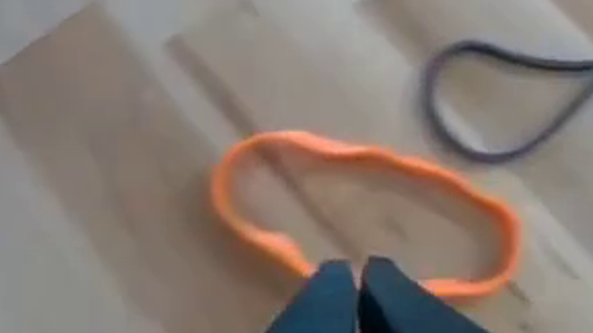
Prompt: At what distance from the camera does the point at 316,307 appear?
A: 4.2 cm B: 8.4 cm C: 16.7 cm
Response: B

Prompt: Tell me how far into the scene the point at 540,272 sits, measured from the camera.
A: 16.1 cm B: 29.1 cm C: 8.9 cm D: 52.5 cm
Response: A

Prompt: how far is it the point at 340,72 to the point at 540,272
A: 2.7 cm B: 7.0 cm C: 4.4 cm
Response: B

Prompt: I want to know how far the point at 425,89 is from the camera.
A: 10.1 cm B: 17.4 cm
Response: B

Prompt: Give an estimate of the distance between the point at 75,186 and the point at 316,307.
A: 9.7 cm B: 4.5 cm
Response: A

